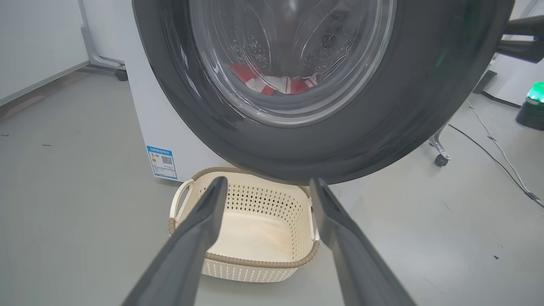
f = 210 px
What's the z-distance of pixel (434, 188) from the camera? Answer in a sentence.
The estimated depth of pixel (434, 188) from the camera is 0.894 meters.
Between pixel (141, 37) and pixel (159, 186), how far is it? Answer in a sentence.
As the crow flies, pixel (159, 186) to pixel (141, 37) is 0.413 meters.
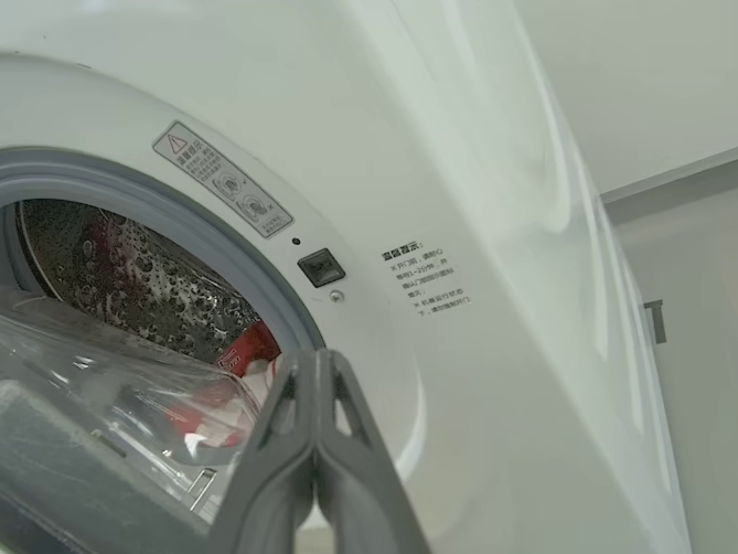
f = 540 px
What's the z-distance of pixel (261, 291) from the camera? Answer in a sentence.
The estimated depth of pixel (261, 291) from the camera is 0.338 meters.
Between pixel (676, 65) and pixel (487, 532), how far is it? Answer in a sentence.
As the crow flies, pixel (487, 532) to pixel (676, 65) is 0.676 meters.
